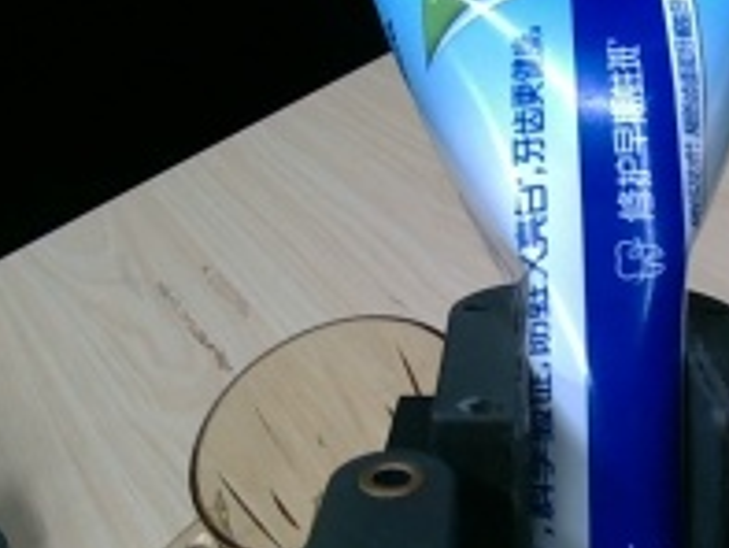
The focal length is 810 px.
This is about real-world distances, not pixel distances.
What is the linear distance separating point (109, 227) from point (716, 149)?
1.551 ft

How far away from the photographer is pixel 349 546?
61 mm

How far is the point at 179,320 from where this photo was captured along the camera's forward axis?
1.412 ft

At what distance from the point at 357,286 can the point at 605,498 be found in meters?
0.328

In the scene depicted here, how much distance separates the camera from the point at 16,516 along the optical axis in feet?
1.197

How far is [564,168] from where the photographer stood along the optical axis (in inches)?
3.34

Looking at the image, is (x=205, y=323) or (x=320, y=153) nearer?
(x=205, y=323)

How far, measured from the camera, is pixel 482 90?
0.292 feet

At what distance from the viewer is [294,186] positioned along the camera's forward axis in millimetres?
496

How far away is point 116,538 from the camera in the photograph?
33.8 centimetres

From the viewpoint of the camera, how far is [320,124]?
544 mm

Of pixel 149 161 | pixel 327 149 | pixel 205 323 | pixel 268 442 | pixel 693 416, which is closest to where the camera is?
pixel 693 416

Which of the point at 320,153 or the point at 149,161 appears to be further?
the point at 149,161

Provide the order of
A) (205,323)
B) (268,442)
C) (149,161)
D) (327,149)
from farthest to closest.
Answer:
1. (149,161)
2. (327,149)
3. (205,323)
4. (268,442)

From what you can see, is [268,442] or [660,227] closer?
[660,227]

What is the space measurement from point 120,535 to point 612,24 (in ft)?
1.022

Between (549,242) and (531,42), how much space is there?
0.073 feet

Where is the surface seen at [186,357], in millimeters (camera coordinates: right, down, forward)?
(-83, 40, 407)

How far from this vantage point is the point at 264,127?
1.843 feet

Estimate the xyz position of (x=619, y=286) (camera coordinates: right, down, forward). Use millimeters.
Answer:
(27, 1, 83)

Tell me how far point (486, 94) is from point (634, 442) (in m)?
0.041

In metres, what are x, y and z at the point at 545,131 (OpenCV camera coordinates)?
(0.020, -0.015, 0.086)
